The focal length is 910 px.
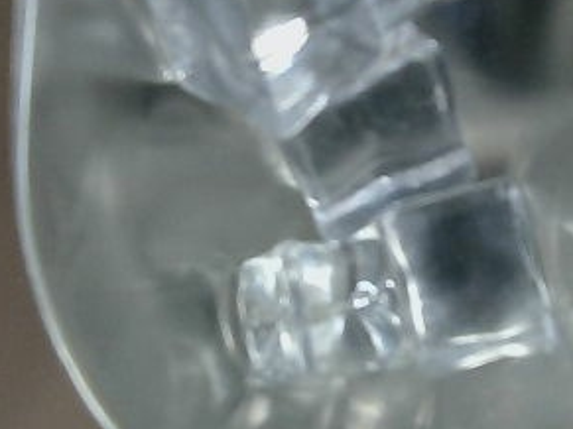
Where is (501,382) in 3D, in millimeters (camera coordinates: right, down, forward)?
(37, 29, 154)

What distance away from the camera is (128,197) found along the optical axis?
17.2 cm

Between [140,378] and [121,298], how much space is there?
16 millimetres

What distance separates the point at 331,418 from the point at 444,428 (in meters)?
0.019

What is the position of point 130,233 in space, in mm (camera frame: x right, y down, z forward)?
(-29, 4, 171)

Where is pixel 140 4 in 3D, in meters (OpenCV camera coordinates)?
(-0.027, -0.038, 0.172)

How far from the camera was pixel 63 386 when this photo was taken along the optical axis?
0.291m

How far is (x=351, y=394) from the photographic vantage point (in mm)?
154

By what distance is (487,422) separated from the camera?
5.78 inches

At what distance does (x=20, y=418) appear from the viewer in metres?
0.293

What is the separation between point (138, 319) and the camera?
16.5 centimetres

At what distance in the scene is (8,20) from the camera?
262mm

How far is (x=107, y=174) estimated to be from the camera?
172 mm

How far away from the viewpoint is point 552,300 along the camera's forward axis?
0.534 feet
